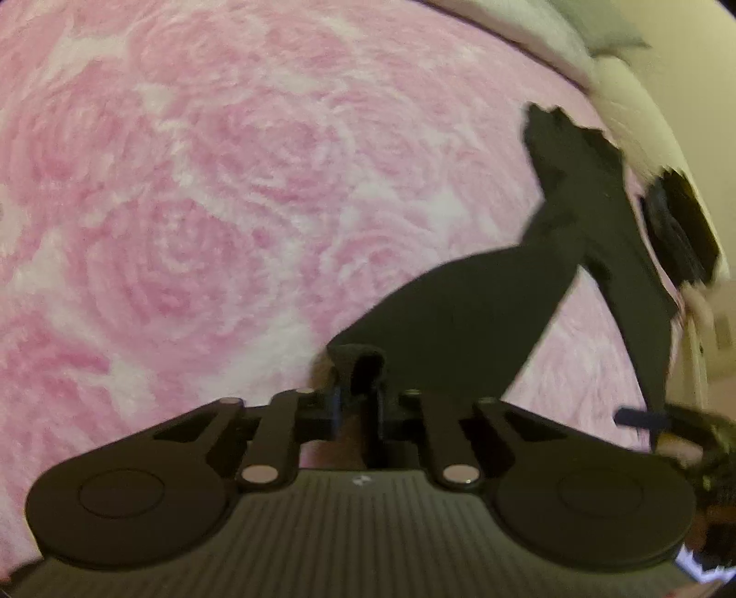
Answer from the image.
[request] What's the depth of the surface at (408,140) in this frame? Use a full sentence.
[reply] The camera's distance to the surface at (408,140) comes out to 29.1 centimeters.
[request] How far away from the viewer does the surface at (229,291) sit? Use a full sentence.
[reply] The surface at (229,291) has a depth from the camera of 17.2 centimeters.
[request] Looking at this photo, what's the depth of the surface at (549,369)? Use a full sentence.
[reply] From where the picture was taken, the surface at (549,369) is about 28.8 centimeters away.
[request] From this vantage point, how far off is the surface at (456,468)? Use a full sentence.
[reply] The range from the camera to the surface at (456,468) is 6.3 centimeters.
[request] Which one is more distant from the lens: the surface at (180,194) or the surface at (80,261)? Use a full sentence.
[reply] Depth comparison of the surface at (180,194) and the surface at (80,261): the farther is the surface at (180,194).
